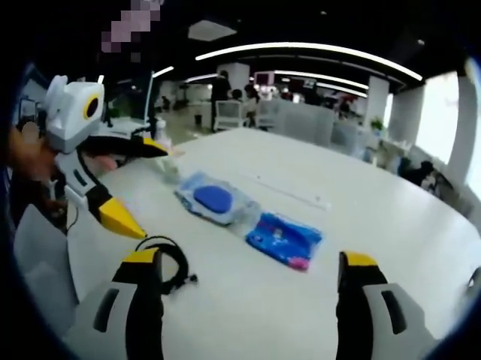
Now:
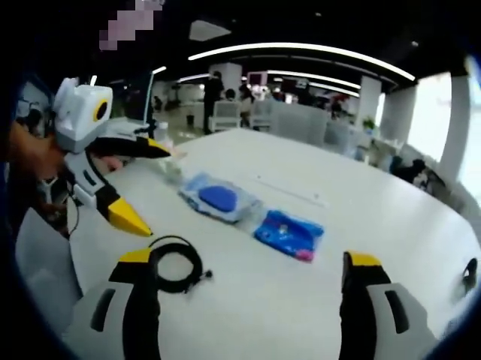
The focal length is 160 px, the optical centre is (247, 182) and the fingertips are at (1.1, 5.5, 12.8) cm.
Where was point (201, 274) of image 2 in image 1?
[186, 277]
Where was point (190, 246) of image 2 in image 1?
[177, 247]
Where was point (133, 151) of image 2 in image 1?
[128, 149]
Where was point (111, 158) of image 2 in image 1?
[105, 157]
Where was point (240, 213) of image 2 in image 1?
[233, 215]
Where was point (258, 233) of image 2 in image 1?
[250, 237]
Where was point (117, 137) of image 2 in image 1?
[111, 136]
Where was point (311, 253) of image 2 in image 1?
[306, 261]
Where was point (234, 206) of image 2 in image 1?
[229, 207]
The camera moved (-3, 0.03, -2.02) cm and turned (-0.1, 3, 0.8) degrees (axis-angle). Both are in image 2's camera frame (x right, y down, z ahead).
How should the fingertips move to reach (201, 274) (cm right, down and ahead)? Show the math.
Match in image 1: (186, 277)
Lens distortion: too large to triangulate
Depth ≈ 22.4 cm
Right of the camera ≈ -7.5 cm
Down from the camera ≈ 15.2 cm
From the fingertips = (right, down, depth) - fingertips = (-7.5, 15.2, 22.4) - (1.1, 5.5, 12.8) = (-8.6, 9.7, 9.6) cm
Between the fingers? no
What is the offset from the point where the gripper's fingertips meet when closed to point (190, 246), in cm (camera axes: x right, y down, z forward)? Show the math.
Match in image 1: (177, 247)
Lens distortion: too large to triangulate
Depth ≈ 26.4 cm
Right of the camera ≈ -10.5 cm
Down from the camera ≈ 11.8 cm
From the fingertips = (right, down, depth) - fingertips = (-10.5, 11.8, 26.4) - (1.1, 5.5, 12.8) = (-11.6, 6.3, 13.6) cm
Between the fingers? no
